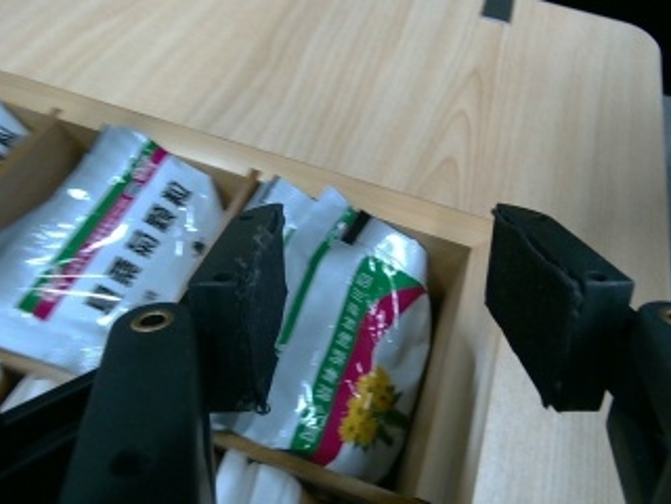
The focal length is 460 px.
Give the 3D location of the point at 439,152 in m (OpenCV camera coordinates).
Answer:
(0.057, -0.054, 0.246)

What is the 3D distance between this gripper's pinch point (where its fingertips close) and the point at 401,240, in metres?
0.023

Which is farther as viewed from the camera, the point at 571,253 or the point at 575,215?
the point at 575,215

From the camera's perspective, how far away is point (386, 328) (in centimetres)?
12.7

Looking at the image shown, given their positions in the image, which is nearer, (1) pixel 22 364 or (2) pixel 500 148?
(1) pixel 22 364

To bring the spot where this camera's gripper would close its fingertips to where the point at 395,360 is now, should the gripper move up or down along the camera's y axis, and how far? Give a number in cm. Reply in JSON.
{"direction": "down", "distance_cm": 2.8}

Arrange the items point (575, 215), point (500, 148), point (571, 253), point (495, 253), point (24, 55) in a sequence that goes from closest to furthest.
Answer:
1. point (571, 253)
2. point (495, 253)
3. point (575, 215)
4. point (500, 148)
5. point (24, 55)

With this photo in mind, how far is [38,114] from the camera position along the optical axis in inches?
5.93

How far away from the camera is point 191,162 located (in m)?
0.142

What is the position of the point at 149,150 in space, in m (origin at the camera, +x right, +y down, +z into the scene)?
(-0.055, -0.030, 0.139)

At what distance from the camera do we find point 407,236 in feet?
0.440

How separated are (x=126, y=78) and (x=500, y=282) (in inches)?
9.87

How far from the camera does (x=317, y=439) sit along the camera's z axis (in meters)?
0.107

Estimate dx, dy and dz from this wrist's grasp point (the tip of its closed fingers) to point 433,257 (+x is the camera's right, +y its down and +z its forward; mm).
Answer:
(14, 0, 26)

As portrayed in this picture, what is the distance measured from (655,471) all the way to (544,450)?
4.88 inches

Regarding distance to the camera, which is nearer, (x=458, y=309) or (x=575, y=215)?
(x=458, y=309)

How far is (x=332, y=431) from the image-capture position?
110mm

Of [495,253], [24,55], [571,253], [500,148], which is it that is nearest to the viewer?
[571,253]

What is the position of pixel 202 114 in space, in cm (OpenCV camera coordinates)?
(-7.3, -7.5, 25.3)

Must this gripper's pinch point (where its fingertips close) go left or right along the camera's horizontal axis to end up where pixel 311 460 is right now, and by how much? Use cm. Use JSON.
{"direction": "left", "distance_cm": 2.1}

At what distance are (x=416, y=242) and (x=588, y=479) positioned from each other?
4.64 inches

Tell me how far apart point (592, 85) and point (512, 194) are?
11.4 cm

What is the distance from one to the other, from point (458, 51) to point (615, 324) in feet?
0.865

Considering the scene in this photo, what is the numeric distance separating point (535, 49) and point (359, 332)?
0.872ft

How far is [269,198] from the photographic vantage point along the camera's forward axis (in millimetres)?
130

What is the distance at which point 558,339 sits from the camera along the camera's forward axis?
0.249ft

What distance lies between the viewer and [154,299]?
12.8cm
